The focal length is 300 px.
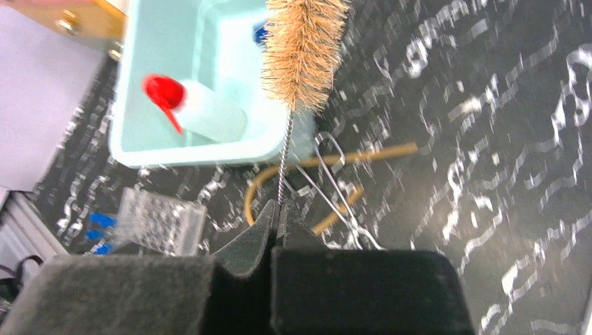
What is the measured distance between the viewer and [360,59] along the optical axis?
0.393m

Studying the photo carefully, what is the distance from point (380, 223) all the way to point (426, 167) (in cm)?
8.2

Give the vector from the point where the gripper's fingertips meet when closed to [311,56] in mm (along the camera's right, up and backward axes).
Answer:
(13, 58, 41)

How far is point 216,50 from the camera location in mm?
473

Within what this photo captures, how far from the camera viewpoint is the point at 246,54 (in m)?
0.459

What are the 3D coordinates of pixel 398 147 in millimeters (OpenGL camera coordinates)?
(121, 27, -356)

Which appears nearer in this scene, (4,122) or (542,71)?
(542,71)

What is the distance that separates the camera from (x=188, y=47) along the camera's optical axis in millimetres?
432

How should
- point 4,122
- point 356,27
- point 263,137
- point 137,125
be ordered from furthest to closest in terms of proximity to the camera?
point 4,122, point 356,27, point 137,125, point 263,137

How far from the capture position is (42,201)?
1.985 feet

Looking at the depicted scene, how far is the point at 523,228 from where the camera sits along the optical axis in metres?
0.297

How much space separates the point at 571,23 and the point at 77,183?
2.521ft

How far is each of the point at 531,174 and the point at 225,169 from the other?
0.370 metres

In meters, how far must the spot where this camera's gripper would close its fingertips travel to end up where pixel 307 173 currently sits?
0.247

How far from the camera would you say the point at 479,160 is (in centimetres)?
32.1

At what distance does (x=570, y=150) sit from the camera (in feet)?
0.962

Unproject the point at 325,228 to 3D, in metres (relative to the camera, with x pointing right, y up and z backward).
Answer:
(0.036, -0.071, -0.372)

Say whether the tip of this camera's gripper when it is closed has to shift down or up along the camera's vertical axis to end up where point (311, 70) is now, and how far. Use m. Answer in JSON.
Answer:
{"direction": "up", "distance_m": 0.054}

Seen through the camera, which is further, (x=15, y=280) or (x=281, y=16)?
(x=15, y=280)

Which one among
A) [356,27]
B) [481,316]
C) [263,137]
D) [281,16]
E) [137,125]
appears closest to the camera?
[281,16]

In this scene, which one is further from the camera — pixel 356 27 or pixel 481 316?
pixel 356 27

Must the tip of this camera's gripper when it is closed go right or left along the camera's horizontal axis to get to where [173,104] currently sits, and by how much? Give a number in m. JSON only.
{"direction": "left", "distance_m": 0.127}

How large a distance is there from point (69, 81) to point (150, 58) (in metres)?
0.388

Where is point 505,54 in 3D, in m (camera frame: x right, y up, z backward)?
(0.229, 0.127, -0.329)

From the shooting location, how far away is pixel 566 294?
10.86 inches

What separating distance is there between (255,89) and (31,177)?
1.855ft

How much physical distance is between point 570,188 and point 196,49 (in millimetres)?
483
